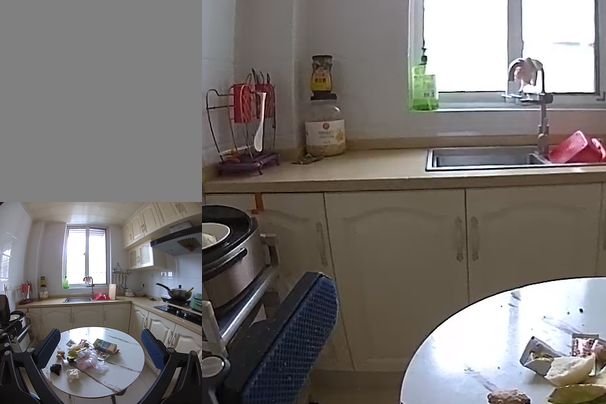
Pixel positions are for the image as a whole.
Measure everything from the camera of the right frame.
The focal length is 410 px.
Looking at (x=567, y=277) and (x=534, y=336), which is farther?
(x=567, y=277)

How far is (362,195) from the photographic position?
1.31m

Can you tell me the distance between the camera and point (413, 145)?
69.35 inches

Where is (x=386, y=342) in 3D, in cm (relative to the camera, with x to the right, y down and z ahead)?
(-8.0, 50.0, 144.7)

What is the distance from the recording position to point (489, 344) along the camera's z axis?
52.0cm

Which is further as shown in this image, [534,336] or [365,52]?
[365,52]

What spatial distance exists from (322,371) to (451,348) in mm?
1142

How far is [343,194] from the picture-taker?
131.5 cm

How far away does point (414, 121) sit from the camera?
1753 mm

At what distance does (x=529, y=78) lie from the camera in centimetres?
152.8

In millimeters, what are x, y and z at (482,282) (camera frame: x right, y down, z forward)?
(252, 269, 1357)

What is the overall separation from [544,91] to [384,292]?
0.97 metres

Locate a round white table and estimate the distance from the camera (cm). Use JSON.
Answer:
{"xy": [454, 369], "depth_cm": 48.0}

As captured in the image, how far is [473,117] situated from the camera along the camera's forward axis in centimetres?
172.5

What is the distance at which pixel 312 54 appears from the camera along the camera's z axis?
1.70 meters

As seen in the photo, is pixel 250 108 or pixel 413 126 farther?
pixel 413 126

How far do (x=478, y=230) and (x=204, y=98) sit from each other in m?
1.07

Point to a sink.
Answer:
(484,157)

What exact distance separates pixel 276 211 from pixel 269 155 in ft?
0.84
